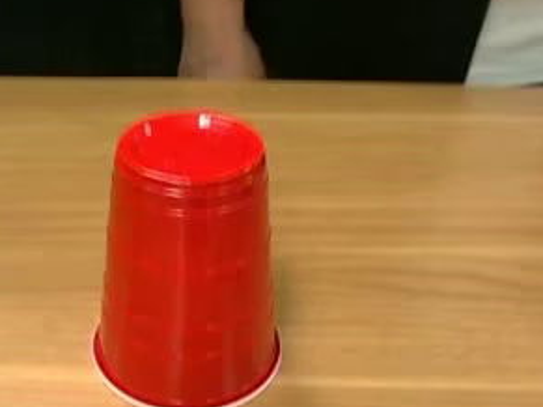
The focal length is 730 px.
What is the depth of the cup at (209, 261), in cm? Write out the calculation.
True span ≈ 7.1 cm
Edge pixels: (105, 269), (269, 257)
Apparent span = sqrt((269 - 105)^2 + (269 - 257)^2) = 164 px
Depth = focal length * true span / apparent span = 730 * 7.1 / 164 = 31.6 cm
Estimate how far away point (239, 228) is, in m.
0.296
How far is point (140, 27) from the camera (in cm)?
66.4
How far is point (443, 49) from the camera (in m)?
0.648
